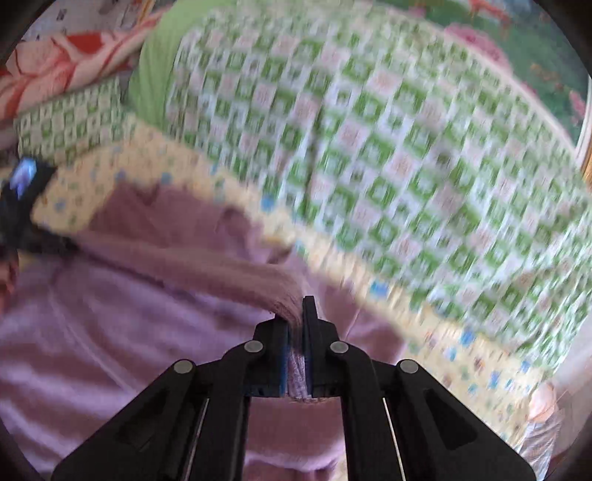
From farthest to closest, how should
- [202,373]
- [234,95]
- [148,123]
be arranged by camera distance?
[148,123] > [234,95] > [202,373]

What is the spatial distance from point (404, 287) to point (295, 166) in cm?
28.0

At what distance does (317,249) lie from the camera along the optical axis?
356mm

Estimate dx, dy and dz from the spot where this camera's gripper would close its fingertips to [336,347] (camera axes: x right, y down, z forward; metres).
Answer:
(0.015, 0.002, -0.053)

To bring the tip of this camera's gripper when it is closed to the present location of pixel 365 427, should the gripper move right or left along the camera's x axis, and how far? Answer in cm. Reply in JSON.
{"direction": "right", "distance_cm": 1.7}

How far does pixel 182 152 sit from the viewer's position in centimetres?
40.6

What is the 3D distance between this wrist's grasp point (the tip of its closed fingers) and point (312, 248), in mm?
228

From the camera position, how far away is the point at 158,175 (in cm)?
35.2

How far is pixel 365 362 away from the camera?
2.68 inches

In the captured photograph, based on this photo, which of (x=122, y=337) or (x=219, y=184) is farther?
(x=219, y=184)

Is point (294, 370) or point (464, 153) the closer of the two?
point (294, 370)

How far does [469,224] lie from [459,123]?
0.523 feet

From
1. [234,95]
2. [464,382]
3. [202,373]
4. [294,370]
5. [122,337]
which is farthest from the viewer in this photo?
[234,95]

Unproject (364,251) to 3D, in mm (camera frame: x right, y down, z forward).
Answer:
(120, 14, 376)

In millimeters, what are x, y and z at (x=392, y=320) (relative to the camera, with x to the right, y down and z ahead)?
(144, 114, 298)

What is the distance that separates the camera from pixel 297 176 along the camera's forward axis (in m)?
0.379

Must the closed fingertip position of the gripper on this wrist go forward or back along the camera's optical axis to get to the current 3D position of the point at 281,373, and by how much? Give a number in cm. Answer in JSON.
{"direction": "back", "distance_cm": 6.0}

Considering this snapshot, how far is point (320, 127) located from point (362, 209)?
148 millimetres

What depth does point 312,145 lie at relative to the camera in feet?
1.116

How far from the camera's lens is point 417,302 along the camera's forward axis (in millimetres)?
333

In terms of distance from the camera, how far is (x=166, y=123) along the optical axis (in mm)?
443

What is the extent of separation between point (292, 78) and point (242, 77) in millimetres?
102

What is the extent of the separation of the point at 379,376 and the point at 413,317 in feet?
0.989

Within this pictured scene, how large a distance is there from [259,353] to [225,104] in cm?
44.3

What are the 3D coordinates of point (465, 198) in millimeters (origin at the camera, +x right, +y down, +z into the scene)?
(260, -69, 267)

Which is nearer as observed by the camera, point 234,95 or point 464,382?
point 464,382

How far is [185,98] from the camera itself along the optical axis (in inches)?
15.33
